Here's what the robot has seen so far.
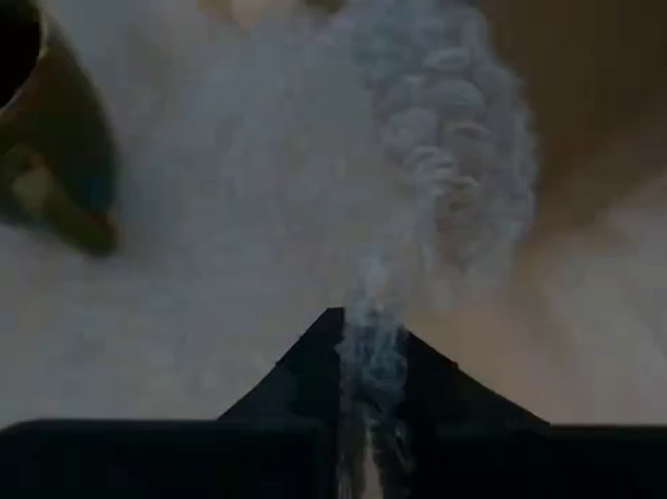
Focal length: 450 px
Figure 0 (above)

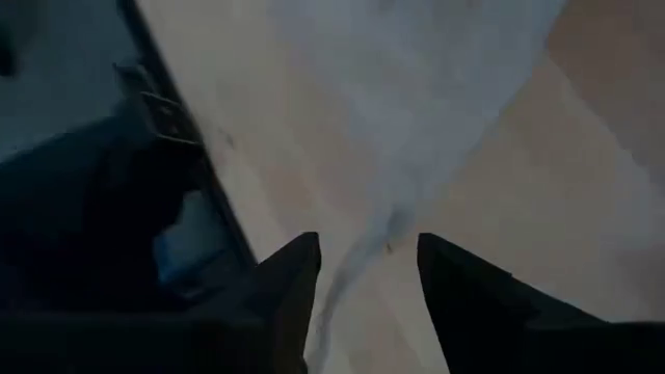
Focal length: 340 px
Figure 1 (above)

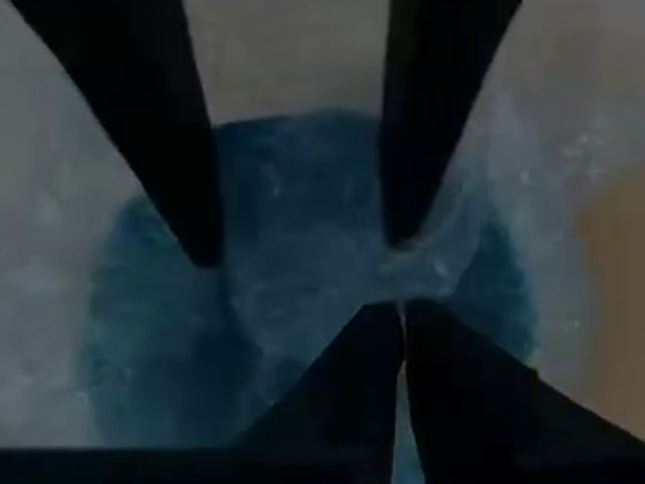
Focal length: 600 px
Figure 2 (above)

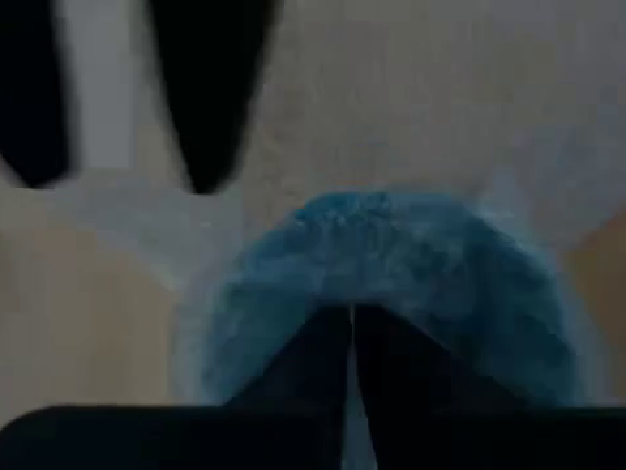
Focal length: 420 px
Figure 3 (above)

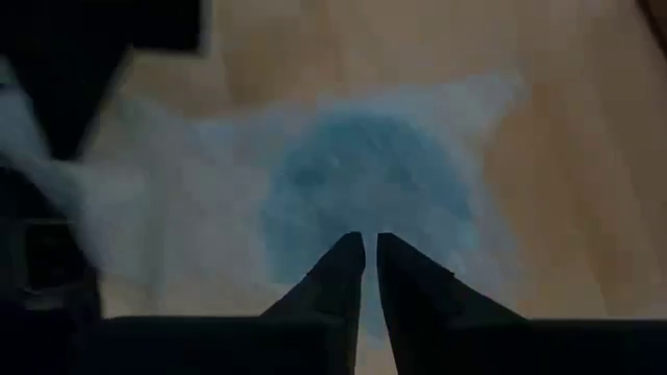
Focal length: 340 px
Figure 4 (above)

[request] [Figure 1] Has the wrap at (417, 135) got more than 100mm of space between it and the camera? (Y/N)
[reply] Y
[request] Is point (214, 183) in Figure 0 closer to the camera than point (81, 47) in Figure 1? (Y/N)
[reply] Y
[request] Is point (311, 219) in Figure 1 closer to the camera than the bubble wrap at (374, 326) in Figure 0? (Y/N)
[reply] N
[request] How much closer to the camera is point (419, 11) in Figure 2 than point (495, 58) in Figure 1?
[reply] 128mm
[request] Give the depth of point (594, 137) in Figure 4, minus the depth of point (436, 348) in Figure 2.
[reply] 160mm
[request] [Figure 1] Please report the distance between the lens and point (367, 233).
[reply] approx. 232mm
